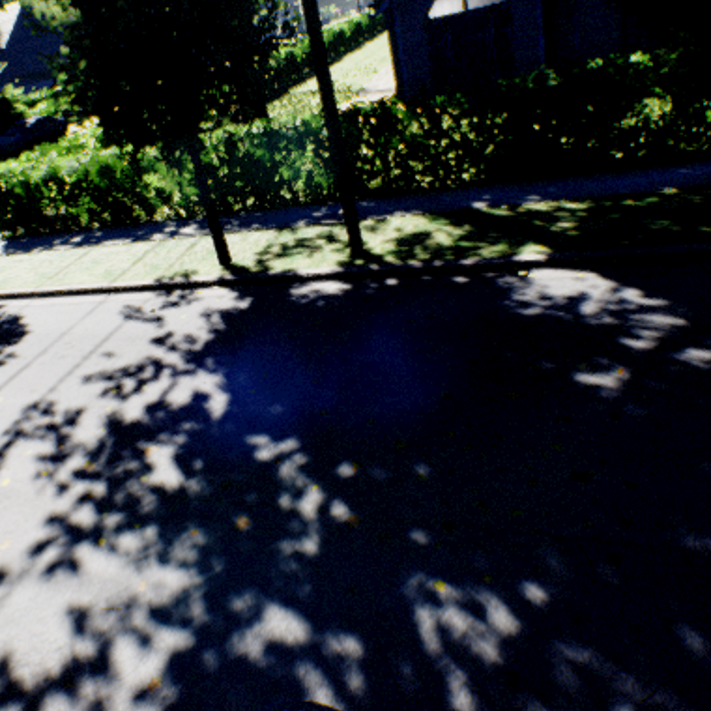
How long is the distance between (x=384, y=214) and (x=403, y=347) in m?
4.32

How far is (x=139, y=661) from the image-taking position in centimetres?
430

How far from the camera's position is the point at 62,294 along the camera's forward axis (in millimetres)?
10384

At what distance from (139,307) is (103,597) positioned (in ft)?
18.0

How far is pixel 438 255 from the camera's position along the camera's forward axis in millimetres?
8779

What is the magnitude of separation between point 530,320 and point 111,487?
4834 mm

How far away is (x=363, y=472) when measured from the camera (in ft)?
18.1

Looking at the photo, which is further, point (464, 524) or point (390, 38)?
point (390, 38)

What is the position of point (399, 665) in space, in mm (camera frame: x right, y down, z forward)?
(225, 1840, 4088)

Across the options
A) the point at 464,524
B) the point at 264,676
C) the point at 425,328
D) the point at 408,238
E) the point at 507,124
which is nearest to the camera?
the point at 264,676

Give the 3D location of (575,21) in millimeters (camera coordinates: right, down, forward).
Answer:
(6546, -10084, 17608)

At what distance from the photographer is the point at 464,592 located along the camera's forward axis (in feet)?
14.6

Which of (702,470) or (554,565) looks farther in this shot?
(702,470)

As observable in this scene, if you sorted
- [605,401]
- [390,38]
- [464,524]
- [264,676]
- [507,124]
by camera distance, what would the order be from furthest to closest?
[390,38], [507,124], [605,401], [464,524], [264,676]

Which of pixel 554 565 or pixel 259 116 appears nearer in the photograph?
pixel 554 565

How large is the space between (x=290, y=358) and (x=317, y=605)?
3.30 metres

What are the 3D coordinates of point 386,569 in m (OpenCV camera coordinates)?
(0.18, 1.48, 4.66)

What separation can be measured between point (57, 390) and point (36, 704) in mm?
4244

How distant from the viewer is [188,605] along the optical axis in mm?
4620

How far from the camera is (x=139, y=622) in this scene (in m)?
4.55

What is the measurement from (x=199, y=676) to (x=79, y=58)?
698 cm

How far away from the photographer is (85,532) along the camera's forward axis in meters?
5.37

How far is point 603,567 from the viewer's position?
447 centimetres
